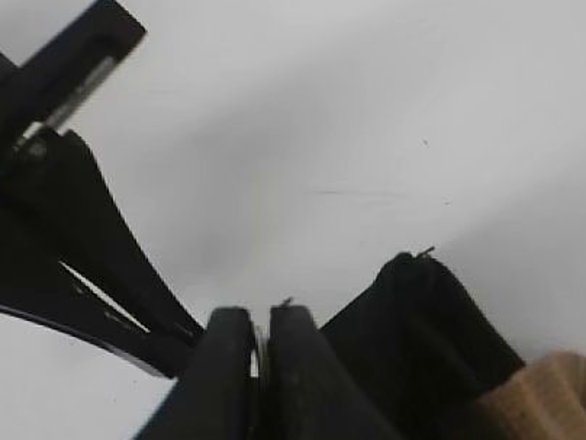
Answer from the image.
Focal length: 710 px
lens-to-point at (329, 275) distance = 32.4 cm.
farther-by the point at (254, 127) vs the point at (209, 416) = 26.4 cm.
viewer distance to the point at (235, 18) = 36.6 cm.
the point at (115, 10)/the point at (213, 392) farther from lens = The point at (115, 10).
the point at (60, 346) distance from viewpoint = 32.0 cm.
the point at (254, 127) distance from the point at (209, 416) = 27.3 cm.
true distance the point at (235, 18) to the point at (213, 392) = 30.5 cm.
